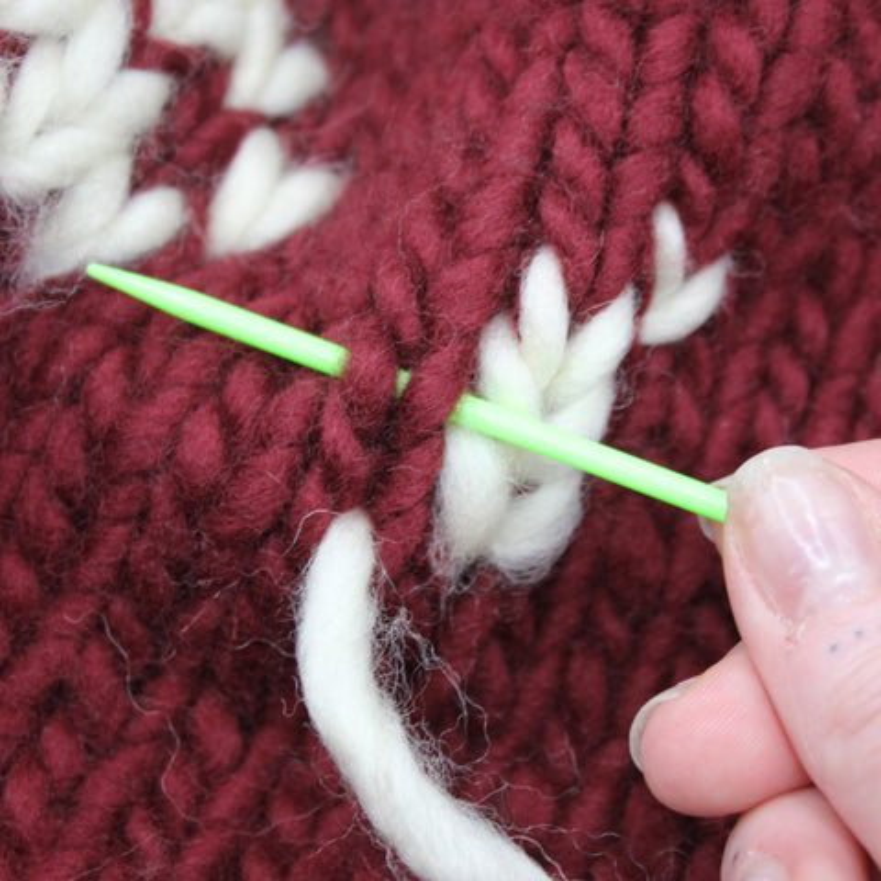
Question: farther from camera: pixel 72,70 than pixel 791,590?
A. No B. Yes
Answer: B

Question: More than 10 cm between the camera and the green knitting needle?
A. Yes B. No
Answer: A

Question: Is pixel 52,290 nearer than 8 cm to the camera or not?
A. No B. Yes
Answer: A

